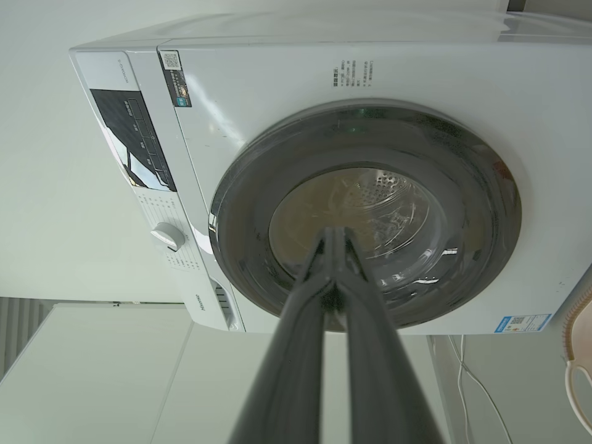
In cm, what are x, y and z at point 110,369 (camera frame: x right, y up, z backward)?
(-76.9, -61.4, -133.4)

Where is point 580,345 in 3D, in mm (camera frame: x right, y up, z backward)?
(449, -196, -424)

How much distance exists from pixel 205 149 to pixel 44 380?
147.0 cm

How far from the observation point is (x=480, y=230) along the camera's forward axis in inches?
17.67

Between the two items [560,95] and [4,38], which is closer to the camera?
[560,95]

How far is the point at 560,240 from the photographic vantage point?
1.580ft

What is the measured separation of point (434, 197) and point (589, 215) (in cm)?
27.7

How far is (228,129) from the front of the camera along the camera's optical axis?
1.378 ft

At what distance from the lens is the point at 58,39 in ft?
3.120

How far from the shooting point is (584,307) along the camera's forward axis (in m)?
0.407

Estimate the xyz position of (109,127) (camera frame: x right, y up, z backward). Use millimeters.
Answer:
(-264, 135, -455)

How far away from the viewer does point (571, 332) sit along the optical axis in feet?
1.410

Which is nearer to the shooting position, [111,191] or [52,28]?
[52,28]

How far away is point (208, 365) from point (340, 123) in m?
1.254

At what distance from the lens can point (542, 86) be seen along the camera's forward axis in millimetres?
336

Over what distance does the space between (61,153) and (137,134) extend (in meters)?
0.984

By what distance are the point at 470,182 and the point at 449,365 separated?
49.57 inches

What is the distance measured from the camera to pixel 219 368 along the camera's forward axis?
1.280 m

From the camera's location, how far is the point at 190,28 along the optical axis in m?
0.496

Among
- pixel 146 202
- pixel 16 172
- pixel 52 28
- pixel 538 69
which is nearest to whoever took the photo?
pixel 538 69

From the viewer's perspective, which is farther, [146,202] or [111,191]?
[111,191]

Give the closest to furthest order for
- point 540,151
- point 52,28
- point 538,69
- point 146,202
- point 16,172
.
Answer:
point 538,69, point 540,151, point 146,202, point 52,28, point 16,172

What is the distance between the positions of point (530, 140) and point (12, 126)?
5.069 ft
